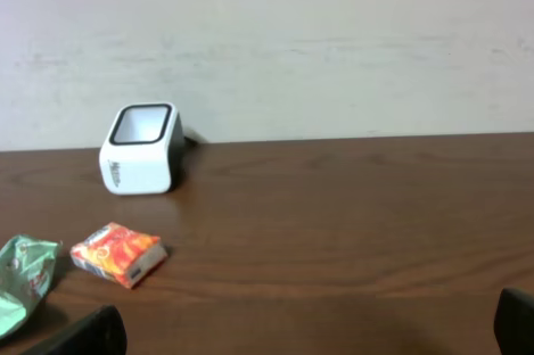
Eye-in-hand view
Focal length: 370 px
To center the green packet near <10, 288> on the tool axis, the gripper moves 23.3 centimeters left and 11.9 centimeters down.
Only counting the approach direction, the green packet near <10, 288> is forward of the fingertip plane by 16.3 centimeters.
